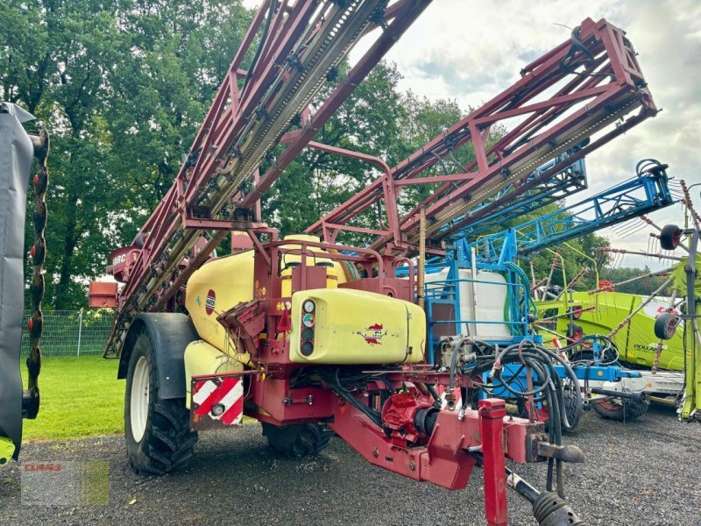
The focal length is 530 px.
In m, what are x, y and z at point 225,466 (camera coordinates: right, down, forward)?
(-1.25, 2.04, 5.29)

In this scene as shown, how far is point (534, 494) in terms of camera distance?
2641 mm

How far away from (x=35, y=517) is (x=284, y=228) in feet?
50.2

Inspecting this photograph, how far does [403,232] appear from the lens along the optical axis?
376 inches

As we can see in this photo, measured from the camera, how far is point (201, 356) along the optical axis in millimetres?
4711

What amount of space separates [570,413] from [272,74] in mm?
5408

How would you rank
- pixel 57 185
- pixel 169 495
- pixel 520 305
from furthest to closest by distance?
pixel 57 185 > pixel 520 305 > pixel 169 495

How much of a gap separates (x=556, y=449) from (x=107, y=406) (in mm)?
8318

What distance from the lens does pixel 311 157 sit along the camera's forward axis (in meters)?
21.2

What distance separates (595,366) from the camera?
7457 mm

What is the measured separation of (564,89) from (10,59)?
18.4 metres

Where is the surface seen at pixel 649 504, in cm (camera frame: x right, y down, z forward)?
(248, 200, 437)

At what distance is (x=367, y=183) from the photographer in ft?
68.3

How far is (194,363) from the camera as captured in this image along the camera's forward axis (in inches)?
185

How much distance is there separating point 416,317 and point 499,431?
1415 mm

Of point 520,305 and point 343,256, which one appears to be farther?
point 520,305

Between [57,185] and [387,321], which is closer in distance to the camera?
[387,321]

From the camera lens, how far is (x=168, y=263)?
5559mm

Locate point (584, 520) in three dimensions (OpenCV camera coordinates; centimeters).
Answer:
(177, 194, 398)

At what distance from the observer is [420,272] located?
435cm

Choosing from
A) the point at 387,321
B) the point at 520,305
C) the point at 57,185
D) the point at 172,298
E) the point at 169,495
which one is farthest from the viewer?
the point at 57,185

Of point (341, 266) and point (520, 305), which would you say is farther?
point (520, 305)

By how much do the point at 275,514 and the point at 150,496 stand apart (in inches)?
44.4
